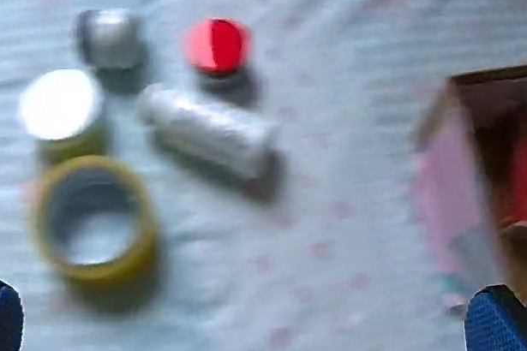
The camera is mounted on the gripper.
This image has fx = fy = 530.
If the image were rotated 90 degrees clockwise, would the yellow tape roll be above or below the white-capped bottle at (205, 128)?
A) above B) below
A) above
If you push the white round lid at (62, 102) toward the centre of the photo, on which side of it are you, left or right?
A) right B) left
B) left
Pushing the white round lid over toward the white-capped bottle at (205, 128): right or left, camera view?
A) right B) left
A) right
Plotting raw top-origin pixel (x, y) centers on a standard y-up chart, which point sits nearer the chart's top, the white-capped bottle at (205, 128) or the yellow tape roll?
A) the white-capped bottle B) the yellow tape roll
B) the yellow tape roll
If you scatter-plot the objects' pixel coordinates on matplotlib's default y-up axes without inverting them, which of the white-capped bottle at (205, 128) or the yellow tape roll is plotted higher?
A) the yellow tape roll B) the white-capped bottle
A) the yellow tape roll
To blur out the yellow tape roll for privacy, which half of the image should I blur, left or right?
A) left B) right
A) left
